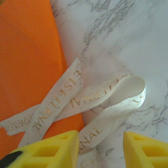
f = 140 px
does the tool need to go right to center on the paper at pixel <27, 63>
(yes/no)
no
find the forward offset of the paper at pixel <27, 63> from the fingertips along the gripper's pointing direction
about 8.7 centimeters
